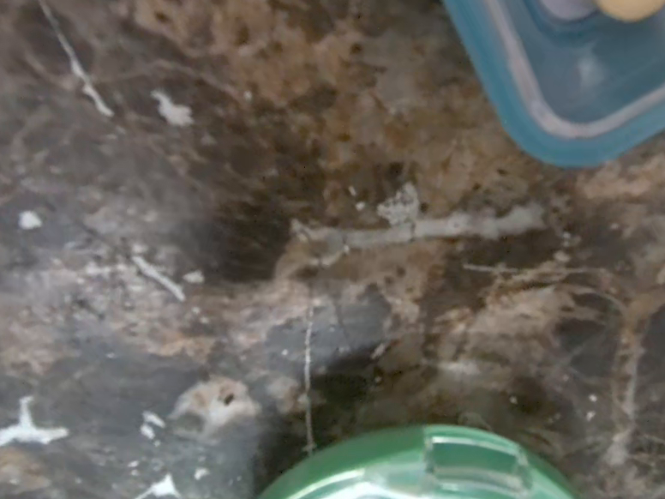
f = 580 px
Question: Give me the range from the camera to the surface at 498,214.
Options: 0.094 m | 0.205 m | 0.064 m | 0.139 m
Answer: 0.094 m

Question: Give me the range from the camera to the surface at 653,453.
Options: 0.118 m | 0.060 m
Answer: 0.118 m

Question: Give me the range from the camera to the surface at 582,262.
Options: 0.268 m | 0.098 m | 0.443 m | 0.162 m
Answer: 0.098 m

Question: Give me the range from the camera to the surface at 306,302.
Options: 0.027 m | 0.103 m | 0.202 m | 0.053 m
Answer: 0.103 m

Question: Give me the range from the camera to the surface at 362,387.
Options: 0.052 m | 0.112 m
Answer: 0.112 m

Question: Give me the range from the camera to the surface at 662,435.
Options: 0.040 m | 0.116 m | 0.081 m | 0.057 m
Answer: 0.116 m

